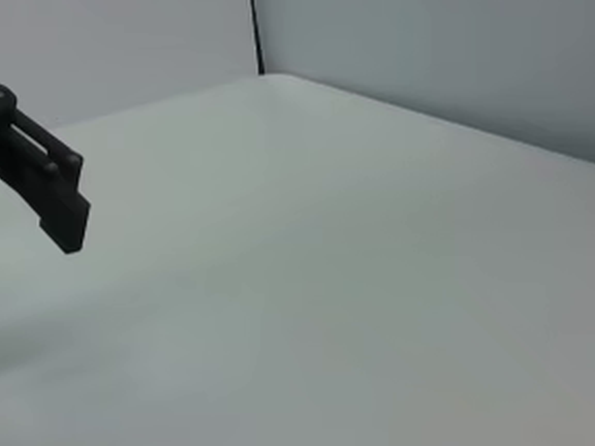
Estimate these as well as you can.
measured depth of the spot at column 58, row 172: 465 mm
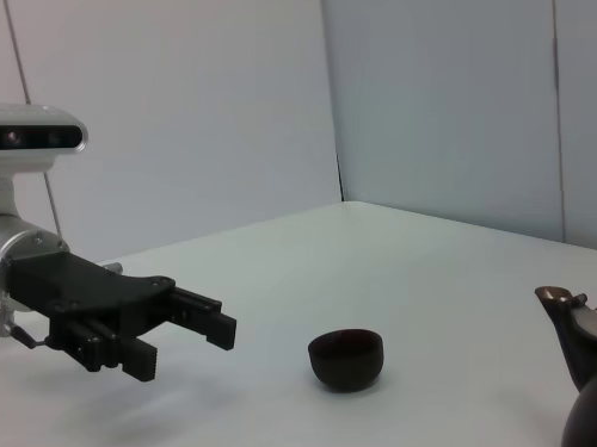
measured depth of the spot at column 321, row 130: 1031 mm
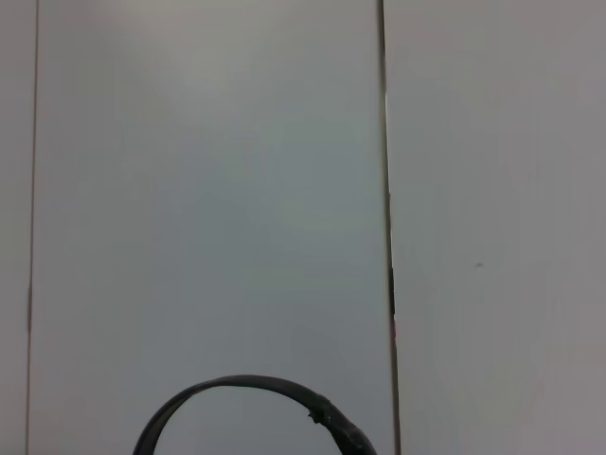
measured depth of the spot at column 526, row 250: 475 mm
